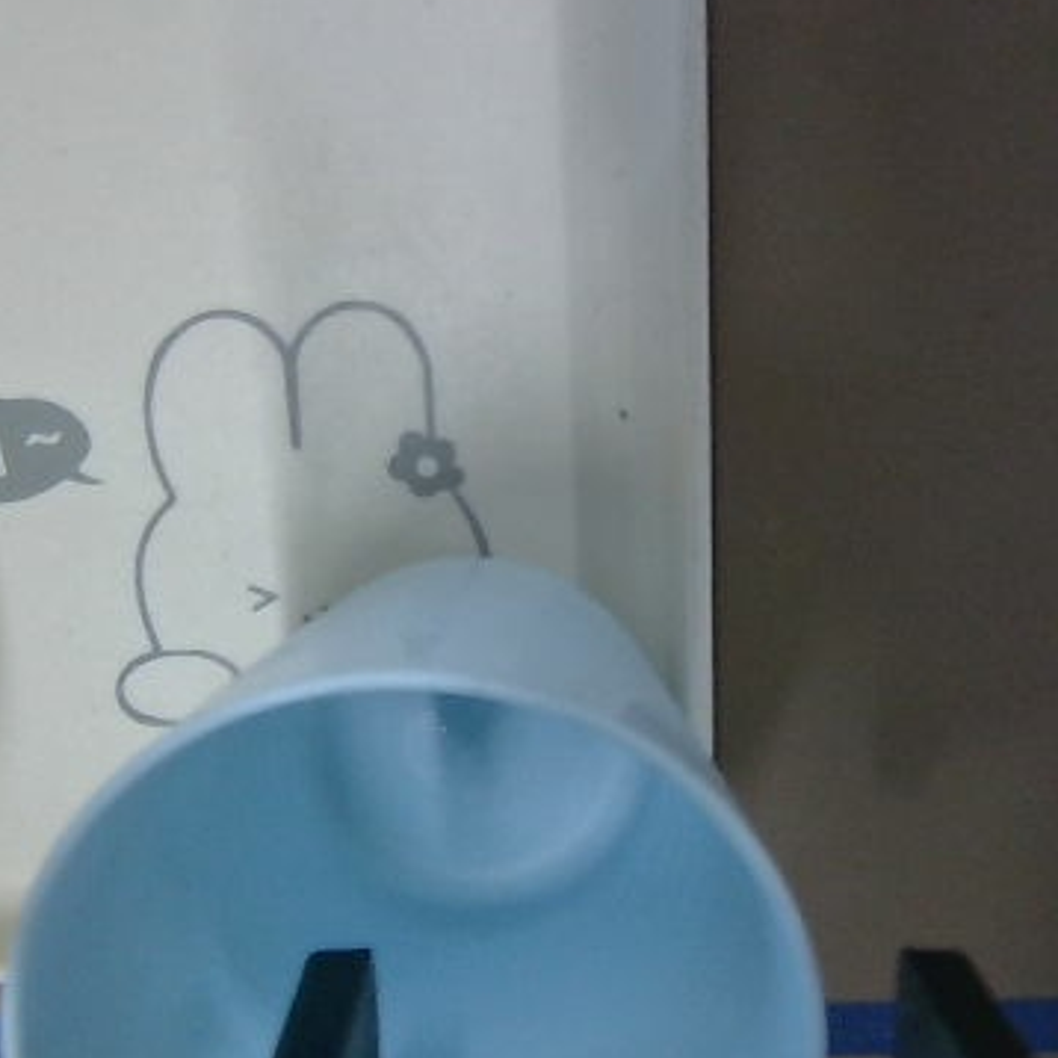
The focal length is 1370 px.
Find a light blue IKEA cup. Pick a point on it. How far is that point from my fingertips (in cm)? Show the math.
Where the fingertips would meet: at (654, 1016), depth ≈ 16.0 cm
Light blue IKEA cup: at (459, 784), depth ≈ 21.1 cm
Ahead = object depth - fingertip depth = 21.1 - 16.0 = 5.1 cm
Right of the fingertips ≈ -2.6 cm
Down from the fingertips ≈ -1.7 cm
Straight-line distance = √(ahead² + right² + down²) = √(5.1² + (-2.6)² + (-1.7)²) = 6.0 cm
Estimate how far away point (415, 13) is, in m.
0.187
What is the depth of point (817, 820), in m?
0.216
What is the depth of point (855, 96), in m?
0.190
